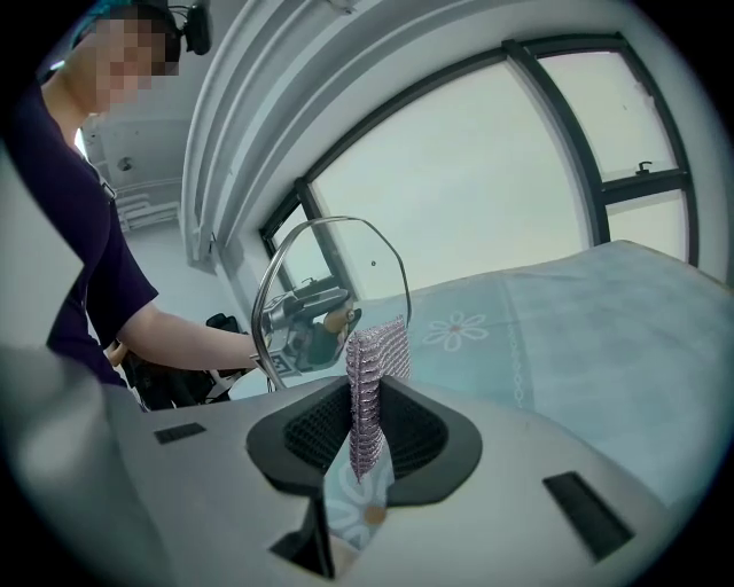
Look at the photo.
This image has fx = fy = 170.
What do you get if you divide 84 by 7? 84 divided by 7 is 12.
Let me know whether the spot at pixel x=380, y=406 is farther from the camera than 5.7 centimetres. Yes.
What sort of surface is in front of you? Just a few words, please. A table with a light blue floral tablecloth
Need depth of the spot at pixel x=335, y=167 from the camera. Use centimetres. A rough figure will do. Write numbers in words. One hundred fifteen centimetres.
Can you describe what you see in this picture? A shiny pinkish-grey sponge or cloth is held between my dark gripper fingers near a table with a light blue flowered cover, while a person in a dark shirt stands on the left by large windows.
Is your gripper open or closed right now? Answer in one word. Closed
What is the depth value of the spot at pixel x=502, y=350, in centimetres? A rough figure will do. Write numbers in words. Twenty-four centimetres.
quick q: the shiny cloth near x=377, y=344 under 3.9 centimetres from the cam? No.
